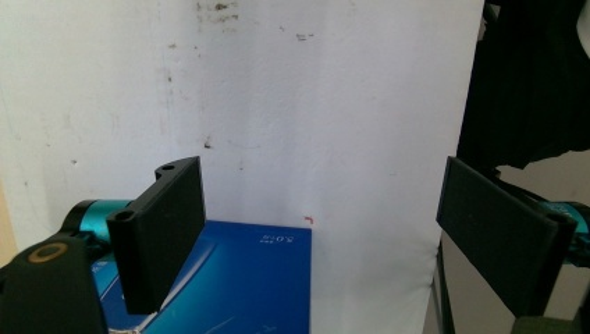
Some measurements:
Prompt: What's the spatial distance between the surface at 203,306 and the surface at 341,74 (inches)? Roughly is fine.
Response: About 9 inches apart.

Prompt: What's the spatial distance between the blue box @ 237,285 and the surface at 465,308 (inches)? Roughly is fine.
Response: About 45 inches apart.

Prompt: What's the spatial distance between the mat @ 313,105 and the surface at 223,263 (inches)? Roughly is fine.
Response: About 7 inches apart.

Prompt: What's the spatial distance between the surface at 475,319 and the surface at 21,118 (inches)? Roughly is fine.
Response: About 54 inches apart.

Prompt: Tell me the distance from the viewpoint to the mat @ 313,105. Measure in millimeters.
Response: Its depth is about 303 millimeters.

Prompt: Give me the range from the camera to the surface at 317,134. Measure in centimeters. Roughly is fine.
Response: The camera is 31 centimeters from the surface at 317,134.

